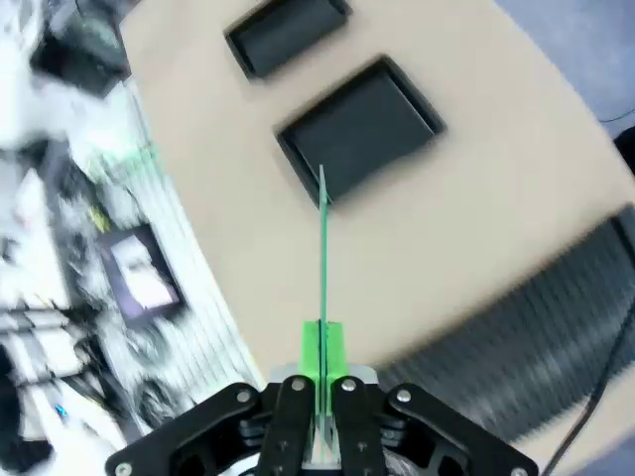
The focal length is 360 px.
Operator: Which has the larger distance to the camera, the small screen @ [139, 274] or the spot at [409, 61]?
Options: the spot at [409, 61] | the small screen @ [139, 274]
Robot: the small screen @ [139, 274]
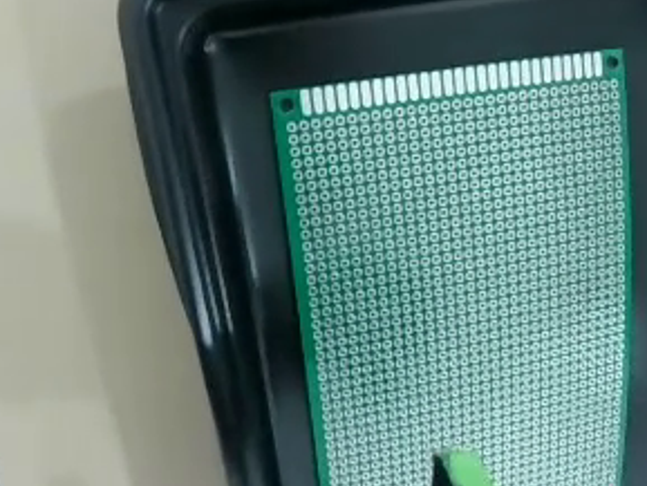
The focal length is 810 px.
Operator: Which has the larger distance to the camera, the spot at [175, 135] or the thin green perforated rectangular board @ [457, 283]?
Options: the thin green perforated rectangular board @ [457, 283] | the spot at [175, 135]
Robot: the thin green perforated rectangular board @ [457, 283]
